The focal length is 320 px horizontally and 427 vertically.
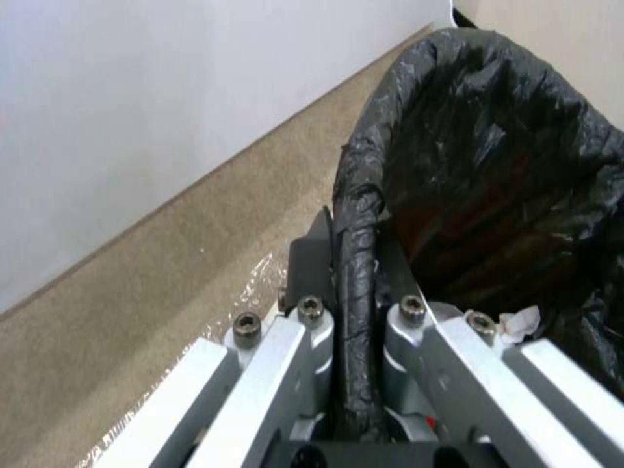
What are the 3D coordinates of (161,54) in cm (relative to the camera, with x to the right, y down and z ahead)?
(-19.4, -17.1, 40.4)

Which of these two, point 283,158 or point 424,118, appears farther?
point 283,158

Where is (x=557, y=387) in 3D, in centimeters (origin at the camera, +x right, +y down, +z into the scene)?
(5.2, 2.5, 6.8)

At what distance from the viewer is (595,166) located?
171mm

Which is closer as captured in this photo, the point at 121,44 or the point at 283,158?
the point at 121,44

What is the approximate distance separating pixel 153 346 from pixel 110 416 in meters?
0.083

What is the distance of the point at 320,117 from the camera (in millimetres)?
804

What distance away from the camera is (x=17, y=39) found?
0.284 metres

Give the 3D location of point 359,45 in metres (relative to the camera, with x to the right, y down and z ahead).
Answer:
(0.120, -0.369, 0.833)

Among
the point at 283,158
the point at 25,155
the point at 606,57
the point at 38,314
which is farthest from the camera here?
the point at 606,57

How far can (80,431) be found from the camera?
16.09 inches

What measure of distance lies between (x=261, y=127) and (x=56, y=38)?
0.401m

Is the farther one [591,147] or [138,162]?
[138,162]

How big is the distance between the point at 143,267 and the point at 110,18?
29.0 cm

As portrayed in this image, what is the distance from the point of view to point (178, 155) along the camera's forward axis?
52.7 centimetres

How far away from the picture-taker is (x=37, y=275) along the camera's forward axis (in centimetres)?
44.5

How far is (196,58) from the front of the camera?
44.8cm

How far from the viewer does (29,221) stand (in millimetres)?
391

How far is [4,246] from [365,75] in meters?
0.854

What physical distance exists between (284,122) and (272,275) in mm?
312

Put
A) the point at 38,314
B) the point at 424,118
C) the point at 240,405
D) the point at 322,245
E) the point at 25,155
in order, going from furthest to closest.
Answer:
the point at 38,314 > the point at 25,155 > the point at 424,118 > the point at 322,245 > the point at 240,405

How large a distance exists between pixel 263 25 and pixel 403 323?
1.702 feet

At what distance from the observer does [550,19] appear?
107.6 centimetres
